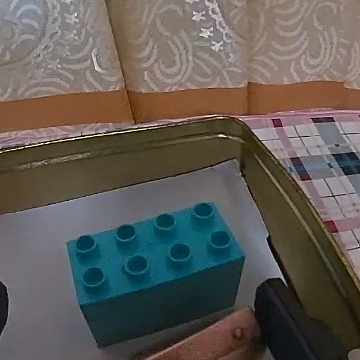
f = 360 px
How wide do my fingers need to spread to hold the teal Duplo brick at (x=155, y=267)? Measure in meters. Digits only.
0.063
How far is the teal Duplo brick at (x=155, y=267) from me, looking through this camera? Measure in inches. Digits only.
5.0
